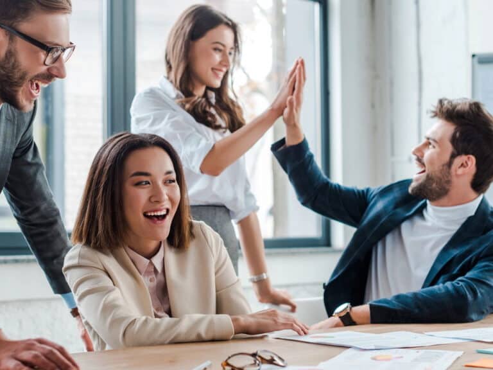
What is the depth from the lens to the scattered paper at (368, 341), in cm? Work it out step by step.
Opposite edges: (273, 337), (463, 341)
Physical size parallel to the image plane ≈ 38.9 cm
Size in pixels = sqrt((463 - 273)^2 + (341 - 337)^2) = 190 px
Focal length ≈ 740 px
Depth = focal length * physical size / size in pixels = 740 * 38.9 / 190 = 151.5 cm
